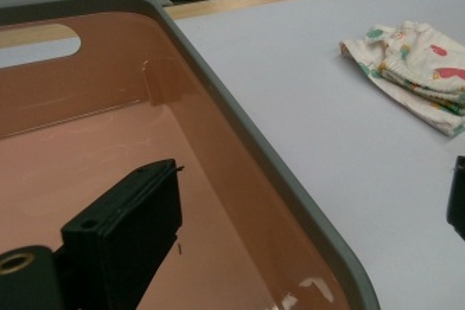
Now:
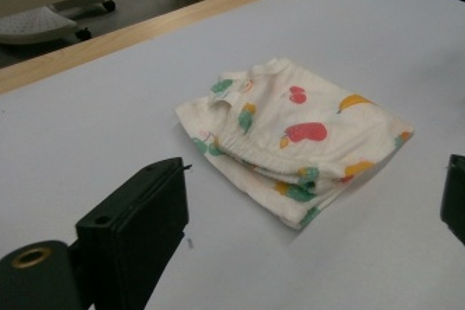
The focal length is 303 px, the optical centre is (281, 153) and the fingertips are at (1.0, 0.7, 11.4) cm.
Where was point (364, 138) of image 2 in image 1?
out of view
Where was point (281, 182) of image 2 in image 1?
[438, 100]
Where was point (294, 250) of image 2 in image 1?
[448, 148]
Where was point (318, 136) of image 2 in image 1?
[464, 77]
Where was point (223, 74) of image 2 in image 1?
[376, 25]
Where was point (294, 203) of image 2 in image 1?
[450, 115]
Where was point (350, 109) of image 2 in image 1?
out of view
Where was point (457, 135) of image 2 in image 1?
out of view
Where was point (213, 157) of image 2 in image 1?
[375, 79]
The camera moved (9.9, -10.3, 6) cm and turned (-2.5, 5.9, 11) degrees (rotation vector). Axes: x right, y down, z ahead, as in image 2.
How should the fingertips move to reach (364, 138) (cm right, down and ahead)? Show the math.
Same point in image 1: out of view, so can't triangulate
Estimated depth ≈ 24.8 cm
Right of the camera = (x − centre x) × depth / focal length = (364 − 281) × 24.8 / 303 = 6.8 cm
Down from the camera = (y − centre y) × depth / focal length = (138 − 153) × 24.8 / 303 = -1.2 cm
Offset = (right, down, depth) − fingertips = (6.8, -1.2, 24.8) − (1.0, 0.7, 11.4) = (5.8, -1.9, 13.4) cm
Between the fingers? no
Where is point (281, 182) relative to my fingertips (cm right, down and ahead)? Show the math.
Same point in image 1: (438, 100)
Lens distortion: small
Without the rotation = (438, 100) rotated by (2.5, -5.9, -11) degrees = (388, 64)
Parallax in y = 64 − 182 = -118 px
Pixels from centre = 64 − 153 = -89 px
Depth = (focal length × move down − pixels from centre × move ahead) / parallax = (303 × (-10.3) − (-89) × 6) / (-118) = (-3120.9 − (-534)) / (-118) = -2586.9 / (-118) = 21.9 cm
Right of the camera = (x − centre x) × depth / focal length = (281 − 281) × 21.9 / 303 = 0.0 cm
Down from the camera = (y − centre y) × depth / focal length = (182 − 153) × 21.9 / 303 = 2.1 cm
Offset = (right, down, depth) − fingertips = (0.0, 2.1, 21.9) − (1.0, 0.7, 11.4) = (-1.0, 1.4, 10.5) cm
Between the fingers? no
